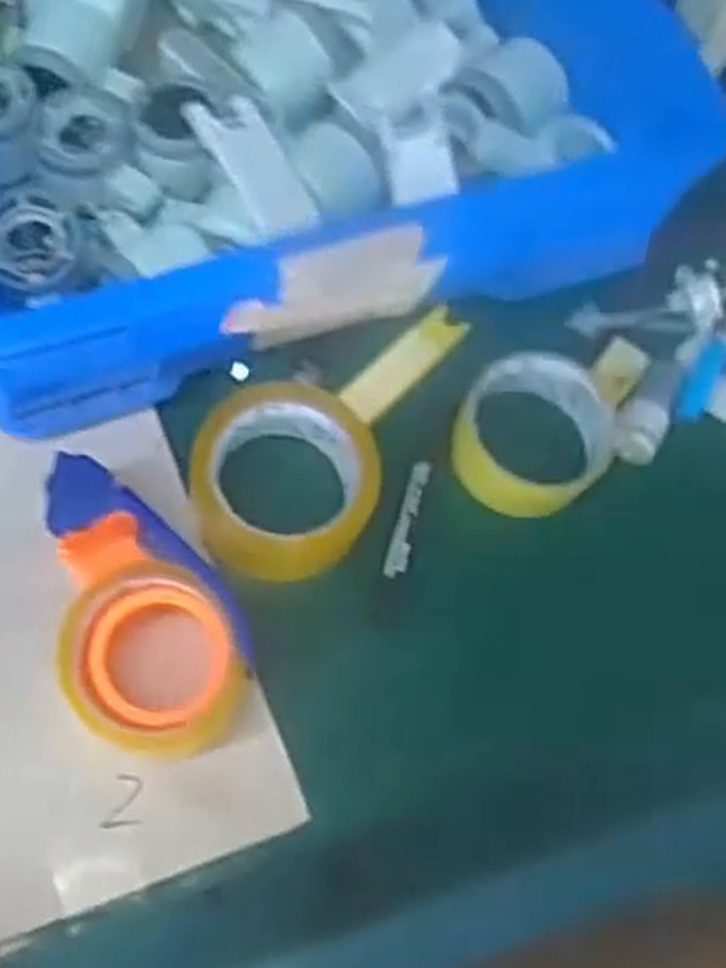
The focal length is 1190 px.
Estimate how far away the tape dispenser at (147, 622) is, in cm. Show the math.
Edge pixels: (102, 464), (127, 750)
Real span ≈ 15.0 cm
Span in pixels = √((127 − 102)² + (750 − 464)²) = 287 px
Depth = focal length × real span ÷ span in pixels = 1190 × 15.0 ÷ 287 = 62.2 cm
